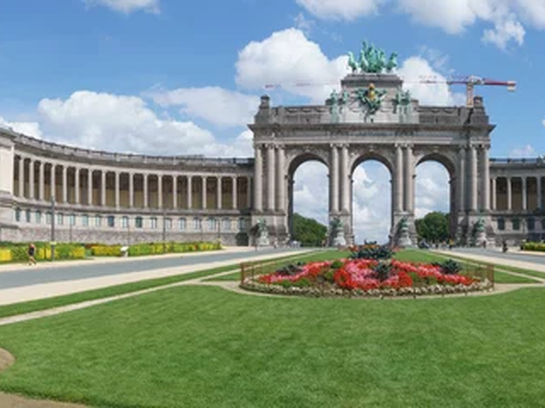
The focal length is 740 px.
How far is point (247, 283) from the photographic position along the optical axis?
96.5ft

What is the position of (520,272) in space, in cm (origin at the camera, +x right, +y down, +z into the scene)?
(1327, 371, 3863)

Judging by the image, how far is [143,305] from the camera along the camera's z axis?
2340 cm

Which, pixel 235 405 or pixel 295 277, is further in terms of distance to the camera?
pixel 295 277

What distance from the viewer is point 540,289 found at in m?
27.0

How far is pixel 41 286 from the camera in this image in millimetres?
33599

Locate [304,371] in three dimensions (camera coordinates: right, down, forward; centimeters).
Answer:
(55, 283, 1261)

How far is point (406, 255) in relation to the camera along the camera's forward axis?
216 ft

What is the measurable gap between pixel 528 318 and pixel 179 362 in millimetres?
9535

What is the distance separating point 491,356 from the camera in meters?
13.5

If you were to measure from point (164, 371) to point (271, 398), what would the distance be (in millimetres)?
2758

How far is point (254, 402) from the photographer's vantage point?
10809 millimetres

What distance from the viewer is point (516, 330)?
54.1ft

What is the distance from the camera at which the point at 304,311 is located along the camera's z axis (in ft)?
67.0

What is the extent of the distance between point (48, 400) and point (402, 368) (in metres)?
5.63

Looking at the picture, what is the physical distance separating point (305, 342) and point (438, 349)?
2764 millimetres

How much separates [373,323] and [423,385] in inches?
245

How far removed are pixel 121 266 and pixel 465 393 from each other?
149ft

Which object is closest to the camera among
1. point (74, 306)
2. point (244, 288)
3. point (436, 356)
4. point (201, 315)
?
point (436, 356)

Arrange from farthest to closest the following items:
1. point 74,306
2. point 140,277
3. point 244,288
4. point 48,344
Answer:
point 140,277
point 244,288
point 74,306
point 48,344

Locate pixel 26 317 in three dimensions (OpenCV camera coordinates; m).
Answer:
(-6.69, 3.12, 21.62)

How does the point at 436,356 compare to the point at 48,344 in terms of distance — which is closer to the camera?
the point at 436,356
